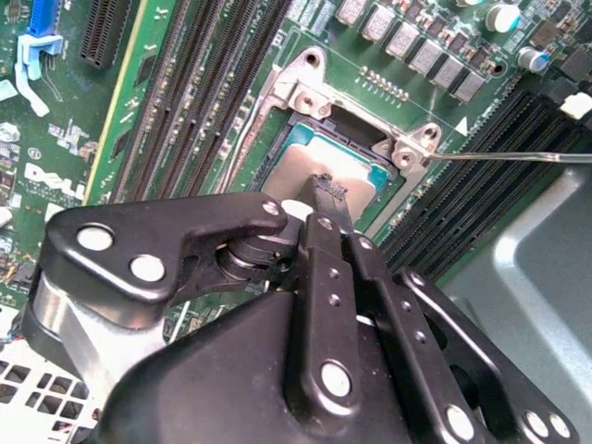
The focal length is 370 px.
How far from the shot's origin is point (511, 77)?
0.450ft

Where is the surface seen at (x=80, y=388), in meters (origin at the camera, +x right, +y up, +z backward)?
(-0.143, -0.112, -0.241)

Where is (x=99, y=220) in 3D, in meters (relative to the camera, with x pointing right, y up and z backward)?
(-0.039, 0.000, -0.072)

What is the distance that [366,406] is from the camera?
68 millimetres

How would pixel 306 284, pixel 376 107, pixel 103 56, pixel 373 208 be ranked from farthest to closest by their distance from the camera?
pixel 373 208
pixel 376 107
pixel 103 56
pixel 306 284

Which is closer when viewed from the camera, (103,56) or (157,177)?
(103,56)

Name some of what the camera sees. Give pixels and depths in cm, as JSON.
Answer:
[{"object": "cpu", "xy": [319, 160], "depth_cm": 14.7}, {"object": "thin metal locking lever", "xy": [518, 155], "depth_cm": 11.4}]

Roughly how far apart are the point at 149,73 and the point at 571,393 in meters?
0.182

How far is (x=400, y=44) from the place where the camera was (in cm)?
12.4

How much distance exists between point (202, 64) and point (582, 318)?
0.168 meters

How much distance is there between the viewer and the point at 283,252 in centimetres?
11.1

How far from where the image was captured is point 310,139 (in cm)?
14.4

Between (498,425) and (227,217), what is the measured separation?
0.082 m

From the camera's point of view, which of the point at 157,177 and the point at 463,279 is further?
the point at 463,279

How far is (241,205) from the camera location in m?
0.105

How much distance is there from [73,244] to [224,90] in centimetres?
9.1

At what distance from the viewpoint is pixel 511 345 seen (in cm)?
15.0

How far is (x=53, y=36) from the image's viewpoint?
0.407 feet
